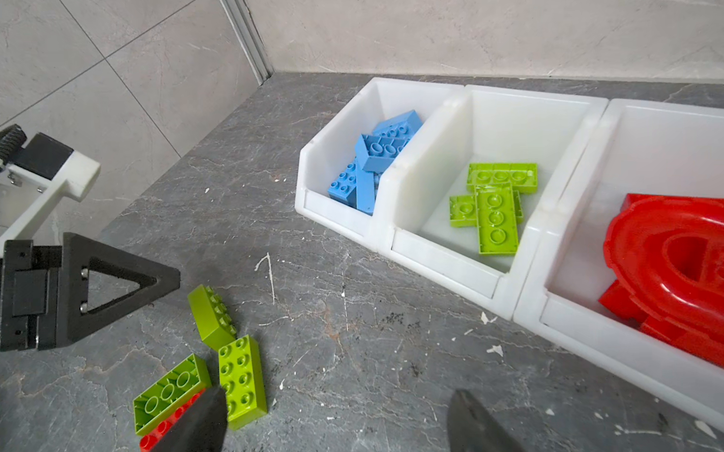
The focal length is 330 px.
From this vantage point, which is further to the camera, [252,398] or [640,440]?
[252,398]

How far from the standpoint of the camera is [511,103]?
0.32 meters

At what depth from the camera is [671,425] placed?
21.3cm

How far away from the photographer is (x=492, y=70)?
1.665 ft

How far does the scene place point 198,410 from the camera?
0.258 feet

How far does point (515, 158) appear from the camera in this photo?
1.170 feet

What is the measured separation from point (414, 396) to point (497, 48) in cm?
45.5

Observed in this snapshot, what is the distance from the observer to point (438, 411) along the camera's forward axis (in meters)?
0.24

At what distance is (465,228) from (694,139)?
17.1 centimetres

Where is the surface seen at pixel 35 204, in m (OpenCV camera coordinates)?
(-0.237, -0.015, 0.217)

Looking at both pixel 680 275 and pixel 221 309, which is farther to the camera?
pixel 221 309

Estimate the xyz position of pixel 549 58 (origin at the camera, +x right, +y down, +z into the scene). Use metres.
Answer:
(0.252, -0.214, 0.457)

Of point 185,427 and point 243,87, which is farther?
point 243,87

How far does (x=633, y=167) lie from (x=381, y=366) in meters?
0.26

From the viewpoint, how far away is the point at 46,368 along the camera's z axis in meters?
0.37

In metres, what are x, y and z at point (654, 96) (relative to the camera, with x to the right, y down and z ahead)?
(0.315, -0.132, 0.374)

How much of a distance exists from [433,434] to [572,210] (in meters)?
0.17

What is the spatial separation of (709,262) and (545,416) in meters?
0.13

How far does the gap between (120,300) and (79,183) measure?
9.9 centimetres

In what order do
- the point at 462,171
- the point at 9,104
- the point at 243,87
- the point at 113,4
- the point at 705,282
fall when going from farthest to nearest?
the point at 243,87 → the point at 113,4 → the point at 9,104 → the point at 462,171 → the point at 705,282

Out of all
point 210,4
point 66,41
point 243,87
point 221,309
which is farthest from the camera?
point 243,87

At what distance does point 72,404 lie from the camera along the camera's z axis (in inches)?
12.83

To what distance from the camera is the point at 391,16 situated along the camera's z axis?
1.734 ft
